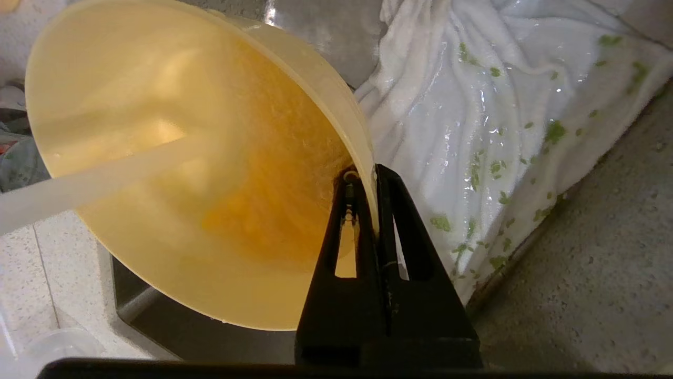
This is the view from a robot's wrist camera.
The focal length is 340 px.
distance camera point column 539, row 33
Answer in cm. I'd estimate 30.2 cm.
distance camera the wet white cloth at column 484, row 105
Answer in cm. I'd estimate 33.9 cm.
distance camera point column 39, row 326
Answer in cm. I'd estimate 38.8 cm.
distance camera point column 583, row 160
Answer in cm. I'd estimate 32.0 cm.
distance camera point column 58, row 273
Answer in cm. I'd estimate 36.0 cm.
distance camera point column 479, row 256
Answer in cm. I'd estimate 39.5 cm.
